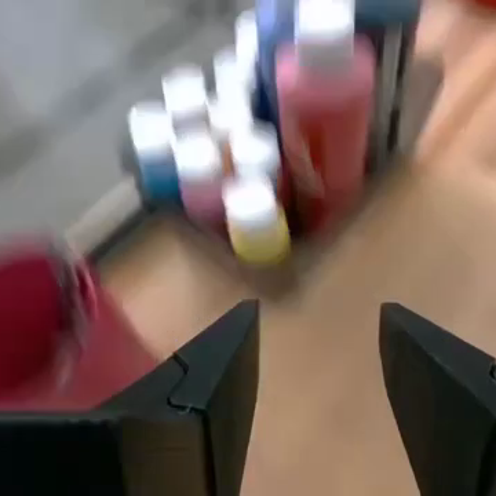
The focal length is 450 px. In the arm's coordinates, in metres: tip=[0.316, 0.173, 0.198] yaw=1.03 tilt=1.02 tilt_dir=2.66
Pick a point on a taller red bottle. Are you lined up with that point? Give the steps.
Taller red bottle: pixel (324, 64)
Where the gripper would land if lowered straight down: (326, 483)
Gap right in the picture ≈ 0.009 m
Gap up in the picture ≈ 0.140 m
Picture right, in the arm's axes = (cos(yaw), sin(yaw)) = (cos(1.03), sin(1.03)) = (0.515, 0.857)
Picture up, in the arm's axes = (-sin(yaw), cos(yaw)) = (-0.857, 0.515)
Move = gap right · picture right + gap up · picture up = 0.009 · (0.515, 0.857) + 0.140 · (-0.857, 0.515) = (-0.115, 0.080) m
Goal = tip + move = (0.316, 0.173) + (-0.115, 0.080) = (0.201, 0.253) m
Length of the move = √((-0.115)² + 0.080²) = 0.140 m
Lined up (within 0.02 m)? 0.140 ≥ 0.02, so no
